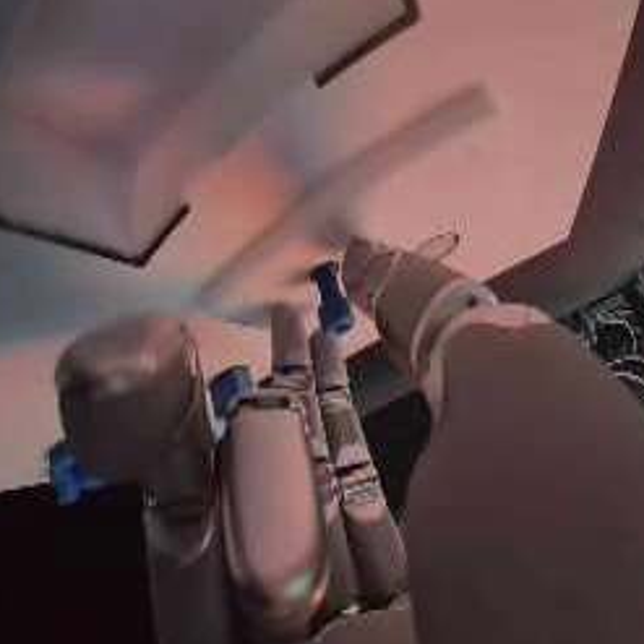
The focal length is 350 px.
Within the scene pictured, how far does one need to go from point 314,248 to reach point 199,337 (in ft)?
0.201

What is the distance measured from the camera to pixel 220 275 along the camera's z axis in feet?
0.401

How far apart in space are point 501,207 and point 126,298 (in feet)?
0.492

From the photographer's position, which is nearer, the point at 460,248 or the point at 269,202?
the point at 269,202

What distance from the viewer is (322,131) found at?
8.6 cm

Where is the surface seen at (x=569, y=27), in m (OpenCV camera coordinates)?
(0.058, -0.066, 0.067)

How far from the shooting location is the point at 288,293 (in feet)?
0.475

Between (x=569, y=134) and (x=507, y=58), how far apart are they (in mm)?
55

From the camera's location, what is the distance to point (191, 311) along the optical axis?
0.134 meters

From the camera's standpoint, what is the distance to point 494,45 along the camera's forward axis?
0.236 feet

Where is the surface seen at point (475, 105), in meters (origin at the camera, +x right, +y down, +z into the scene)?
(0.040, -0.051, 0.088)

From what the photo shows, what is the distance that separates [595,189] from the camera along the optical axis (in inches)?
6.16

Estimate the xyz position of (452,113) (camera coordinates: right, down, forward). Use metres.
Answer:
(0.033, -0.048, 0.089)

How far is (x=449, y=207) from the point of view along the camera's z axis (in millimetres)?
128

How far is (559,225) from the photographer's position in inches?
7.13

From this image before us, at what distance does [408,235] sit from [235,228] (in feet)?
0.218

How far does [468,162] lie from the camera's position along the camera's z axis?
0.354ft

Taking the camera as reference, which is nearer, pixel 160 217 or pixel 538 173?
pixel 160 217

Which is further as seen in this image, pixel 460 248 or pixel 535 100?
pixel 460 248

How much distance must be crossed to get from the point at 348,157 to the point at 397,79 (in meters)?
0.023

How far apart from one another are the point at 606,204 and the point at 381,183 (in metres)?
0.180

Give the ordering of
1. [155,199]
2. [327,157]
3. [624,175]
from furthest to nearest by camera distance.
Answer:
[624,175], [327,157], [155,199]

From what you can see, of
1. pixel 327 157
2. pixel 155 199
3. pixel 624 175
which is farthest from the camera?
pixel 624 175
